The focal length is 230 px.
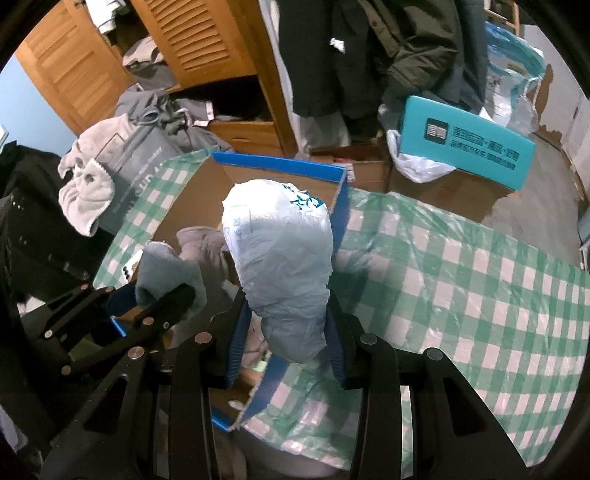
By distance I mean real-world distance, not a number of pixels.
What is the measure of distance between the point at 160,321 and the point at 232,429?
134 mm

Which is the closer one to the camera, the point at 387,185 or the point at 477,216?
the point at 477,216

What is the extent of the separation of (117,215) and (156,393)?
0.630m

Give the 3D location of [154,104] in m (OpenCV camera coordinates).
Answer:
(-0.508, -0.521, 0.664)

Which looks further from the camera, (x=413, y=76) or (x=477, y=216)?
(x=477, y=216)

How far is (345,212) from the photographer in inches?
11.76

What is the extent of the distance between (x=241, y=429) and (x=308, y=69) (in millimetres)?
699

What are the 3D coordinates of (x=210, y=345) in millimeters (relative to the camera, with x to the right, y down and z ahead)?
(-27, 39, 74)

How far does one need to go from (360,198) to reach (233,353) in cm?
32.3

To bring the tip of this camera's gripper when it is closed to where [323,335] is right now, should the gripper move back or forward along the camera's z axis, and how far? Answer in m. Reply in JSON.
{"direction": "back", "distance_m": 0.021}

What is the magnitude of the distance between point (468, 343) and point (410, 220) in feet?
0.688

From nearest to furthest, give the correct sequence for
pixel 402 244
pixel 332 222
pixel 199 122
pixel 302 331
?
pixel 302 331 → pixel 332 222 → pixel 402 244 → pixel 199 122

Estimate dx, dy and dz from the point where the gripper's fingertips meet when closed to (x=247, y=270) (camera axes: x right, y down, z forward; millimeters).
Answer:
(-18, -23, -30)

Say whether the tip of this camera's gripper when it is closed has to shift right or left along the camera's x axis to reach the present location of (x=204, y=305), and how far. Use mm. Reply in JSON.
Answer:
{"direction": "left", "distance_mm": 65}

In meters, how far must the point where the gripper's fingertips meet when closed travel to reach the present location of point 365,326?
0.182

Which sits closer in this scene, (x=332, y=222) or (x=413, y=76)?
(x=332, y=222)

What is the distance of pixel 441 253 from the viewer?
28.1 cm

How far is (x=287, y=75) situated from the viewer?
52.1cm

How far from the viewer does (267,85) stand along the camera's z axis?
628 mm

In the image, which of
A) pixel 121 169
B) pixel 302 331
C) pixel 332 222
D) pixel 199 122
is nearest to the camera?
pixel 302 331

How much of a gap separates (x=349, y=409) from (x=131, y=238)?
566 mm

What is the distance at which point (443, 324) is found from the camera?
243 mm

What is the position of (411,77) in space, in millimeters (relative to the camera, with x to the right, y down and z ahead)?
(244, -313, 308)

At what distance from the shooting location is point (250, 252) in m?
0.098

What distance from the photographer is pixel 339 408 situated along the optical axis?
221 mm

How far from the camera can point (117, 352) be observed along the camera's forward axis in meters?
0.079

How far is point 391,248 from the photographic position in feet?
0.971
